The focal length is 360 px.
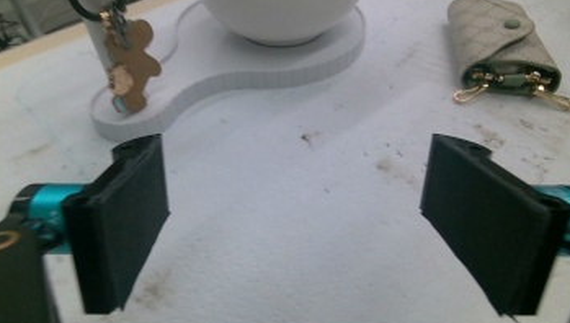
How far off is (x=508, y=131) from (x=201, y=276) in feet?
0.685

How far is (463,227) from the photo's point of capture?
0.092 m

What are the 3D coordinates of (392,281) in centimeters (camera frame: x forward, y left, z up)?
(16.7, -4.9, -5.5)

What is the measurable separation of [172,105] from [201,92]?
27mm

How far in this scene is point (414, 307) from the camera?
15.9cm

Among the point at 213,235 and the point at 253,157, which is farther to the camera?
the point at 253,157

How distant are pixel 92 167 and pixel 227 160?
0.084 meters

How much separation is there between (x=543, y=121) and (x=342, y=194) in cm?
15.2

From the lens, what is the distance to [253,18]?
9.54 inches

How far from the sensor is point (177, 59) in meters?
0.270

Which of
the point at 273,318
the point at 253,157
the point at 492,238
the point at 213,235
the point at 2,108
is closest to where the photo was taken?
the point at 492,238

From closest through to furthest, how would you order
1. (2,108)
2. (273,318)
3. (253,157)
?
(273,318) < (253,157) < (2,108)

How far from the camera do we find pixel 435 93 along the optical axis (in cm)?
26.2

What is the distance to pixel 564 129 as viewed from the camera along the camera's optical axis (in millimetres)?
238

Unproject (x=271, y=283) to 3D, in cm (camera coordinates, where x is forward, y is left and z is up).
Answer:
(16.5, 0.6, -5.6)

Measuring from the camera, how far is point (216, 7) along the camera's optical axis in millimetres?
246

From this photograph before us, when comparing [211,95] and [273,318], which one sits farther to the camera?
[211,95]

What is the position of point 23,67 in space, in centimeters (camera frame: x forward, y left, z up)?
(28.7, 22.5, 8.1)

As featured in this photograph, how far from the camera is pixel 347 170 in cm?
21.2

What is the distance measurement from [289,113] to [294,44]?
6.6 cm

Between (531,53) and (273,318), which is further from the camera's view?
(531,53)

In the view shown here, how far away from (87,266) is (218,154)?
0.153m

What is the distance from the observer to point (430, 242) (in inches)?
7.09
